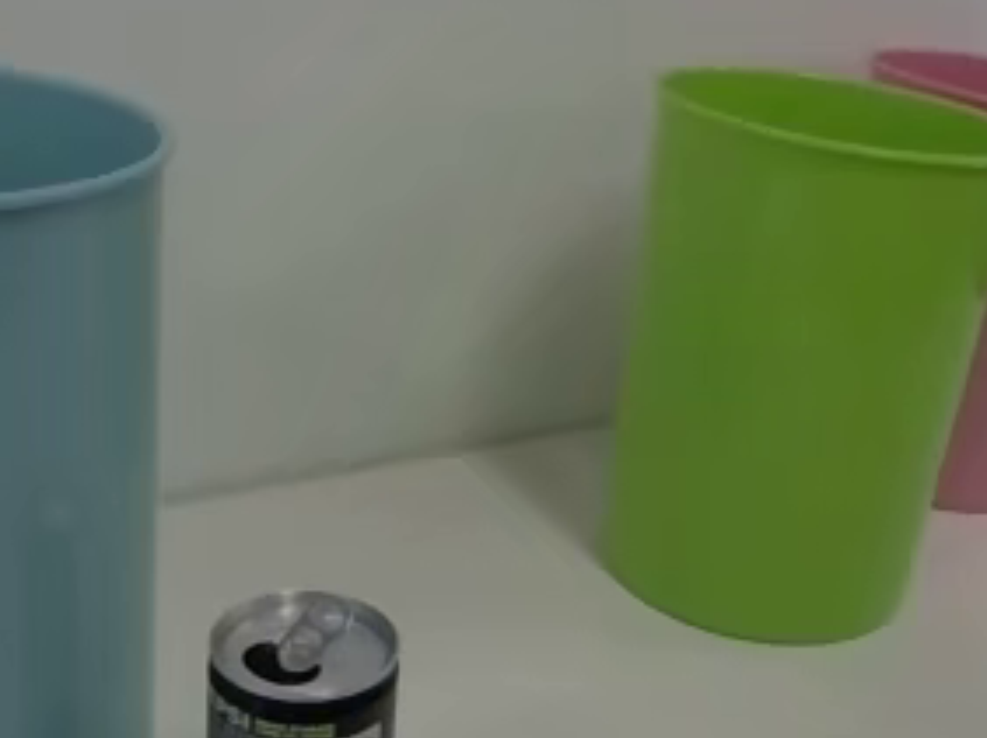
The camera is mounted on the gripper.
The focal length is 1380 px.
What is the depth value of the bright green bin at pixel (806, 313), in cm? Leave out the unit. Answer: 54.4
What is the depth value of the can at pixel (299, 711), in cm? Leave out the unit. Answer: 36.3
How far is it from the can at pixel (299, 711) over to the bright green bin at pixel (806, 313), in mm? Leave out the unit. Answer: 271
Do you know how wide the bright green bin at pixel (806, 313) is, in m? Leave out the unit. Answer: 0.142
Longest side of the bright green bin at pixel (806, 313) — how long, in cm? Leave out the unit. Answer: 26.1
